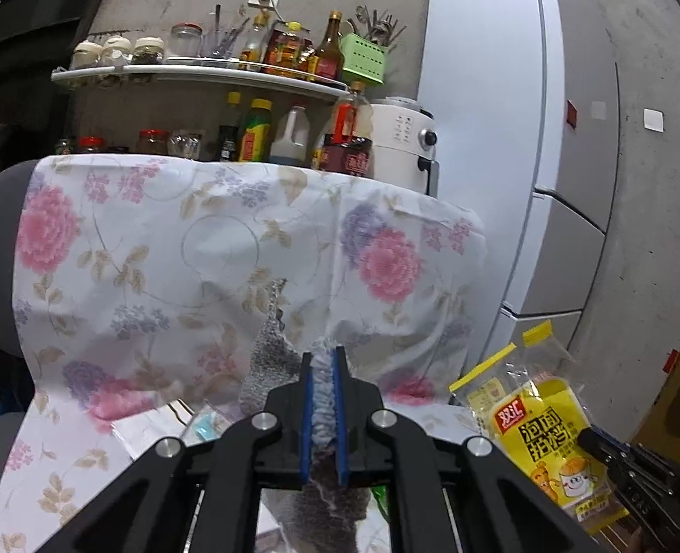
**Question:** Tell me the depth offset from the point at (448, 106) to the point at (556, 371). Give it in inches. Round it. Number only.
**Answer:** -22

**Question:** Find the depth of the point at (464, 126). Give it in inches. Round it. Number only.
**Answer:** 28

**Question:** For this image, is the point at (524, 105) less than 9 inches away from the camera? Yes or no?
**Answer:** no

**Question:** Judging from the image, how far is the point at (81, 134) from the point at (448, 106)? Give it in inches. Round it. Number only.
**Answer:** 41

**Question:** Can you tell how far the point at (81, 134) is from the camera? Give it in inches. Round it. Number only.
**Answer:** 21

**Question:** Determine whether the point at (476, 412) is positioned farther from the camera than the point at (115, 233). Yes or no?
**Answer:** no

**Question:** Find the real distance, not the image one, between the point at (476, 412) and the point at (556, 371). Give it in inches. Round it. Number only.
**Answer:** 3

